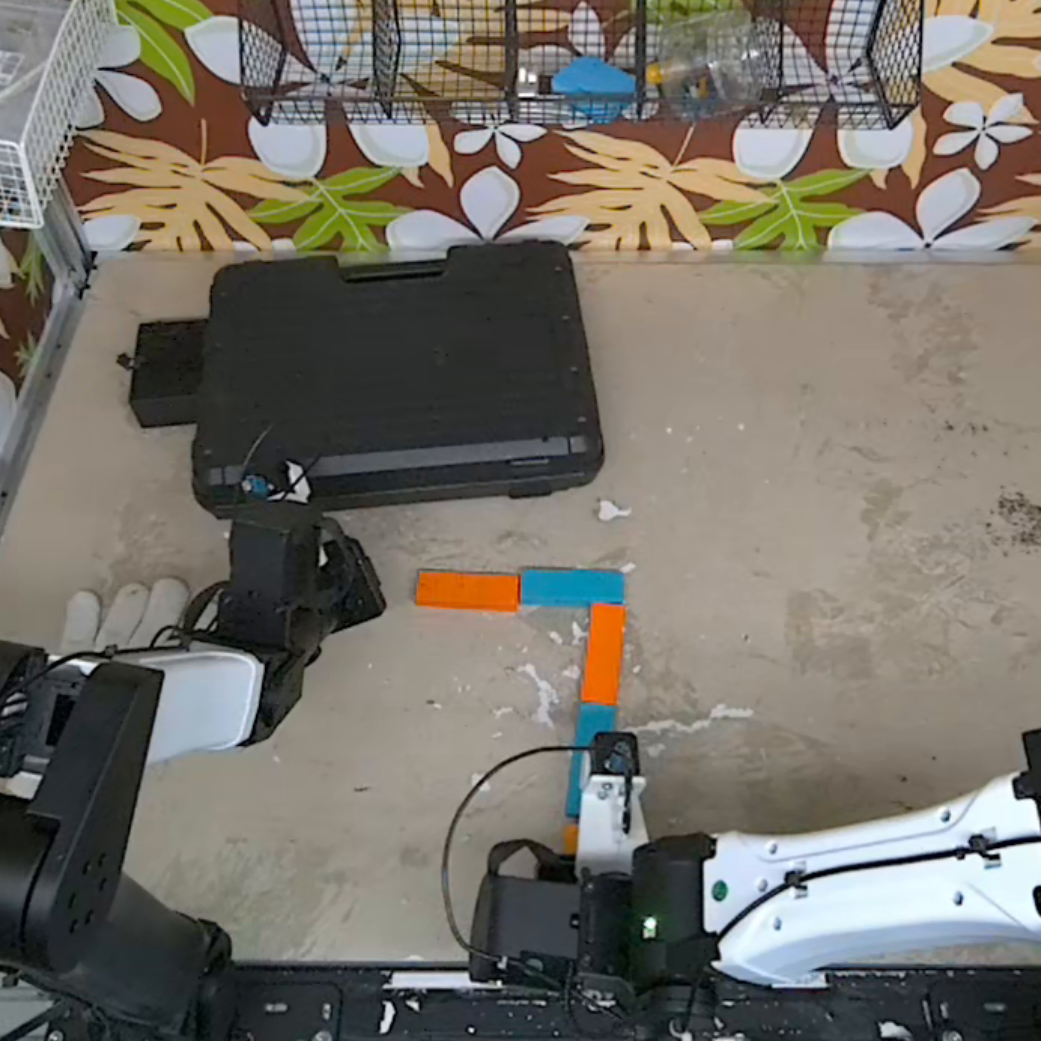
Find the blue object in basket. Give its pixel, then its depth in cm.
(599, 89), 94.6 cm
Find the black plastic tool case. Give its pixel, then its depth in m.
(306, 387), 1.023 m
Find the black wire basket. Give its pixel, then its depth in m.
(449, 2), 0.983 m
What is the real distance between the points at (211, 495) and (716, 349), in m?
0.524
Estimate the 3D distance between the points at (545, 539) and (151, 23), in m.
0.609
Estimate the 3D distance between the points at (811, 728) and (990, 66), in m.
0.658
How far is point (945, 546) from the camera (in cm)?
101.0
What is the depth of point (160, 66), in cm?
108.4
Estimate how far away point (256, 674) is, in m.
0.675
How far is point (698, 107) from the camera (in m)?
0.928
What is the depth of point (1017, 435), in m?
1.089
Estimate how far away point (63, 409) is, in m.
1.112
